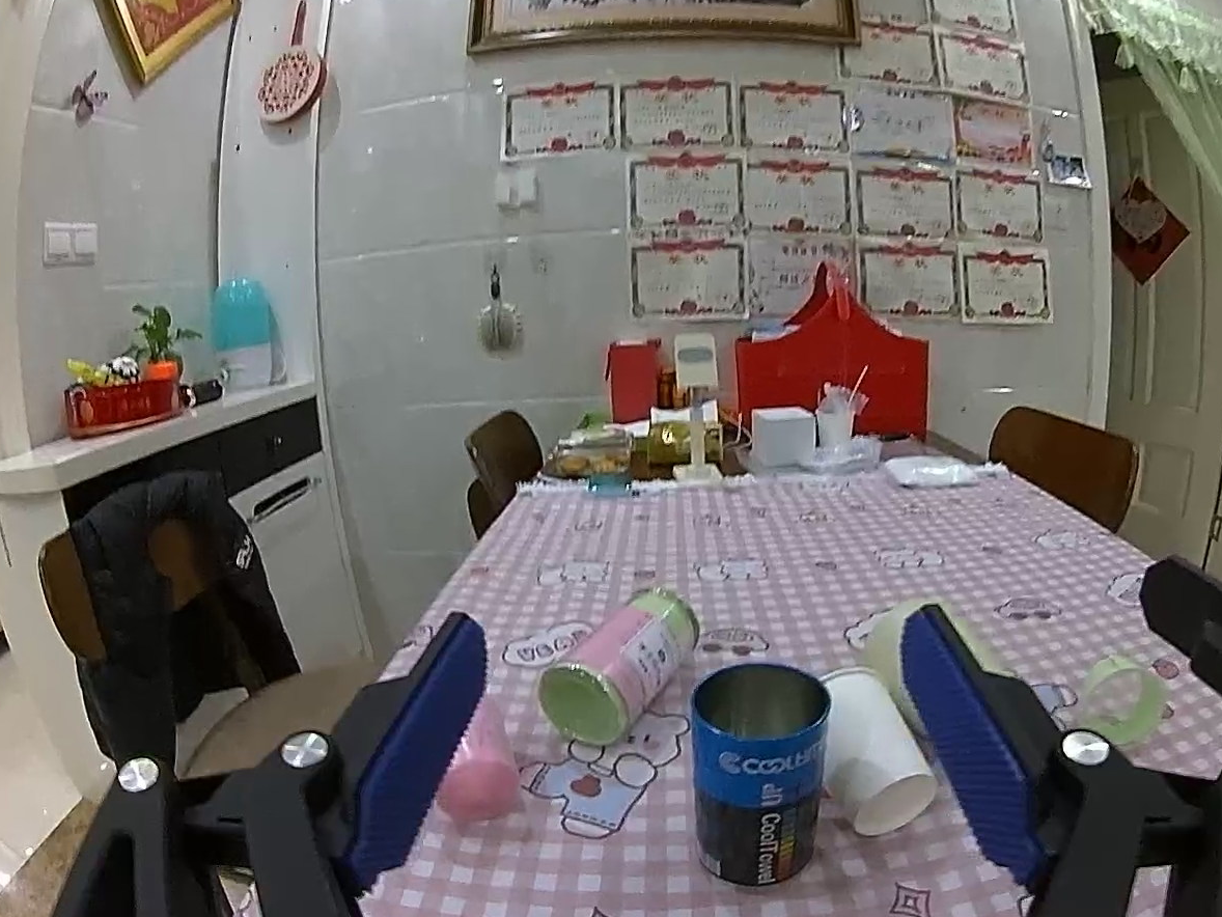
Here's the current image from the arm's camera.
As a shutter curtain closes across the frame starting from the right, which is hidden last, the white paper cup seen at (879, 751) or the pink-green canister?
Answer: the pink-green canister
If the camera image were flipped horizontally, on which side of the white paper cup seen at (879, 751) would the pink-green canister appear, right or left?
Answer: right
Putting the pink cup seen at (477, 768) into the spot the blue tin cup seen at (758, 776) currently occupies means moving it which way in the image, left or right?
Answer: right
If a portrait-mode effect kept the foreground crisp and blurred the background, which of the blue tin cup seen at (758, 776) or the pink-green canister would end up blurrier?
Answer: the pink-green canister
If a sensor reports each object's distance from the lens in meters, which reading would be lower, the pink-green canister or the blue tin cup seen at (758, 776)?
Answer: the blue tin cup
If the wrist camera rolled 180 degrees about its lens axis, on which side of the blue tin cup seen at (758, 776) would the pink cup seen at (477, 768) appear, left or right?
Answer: right
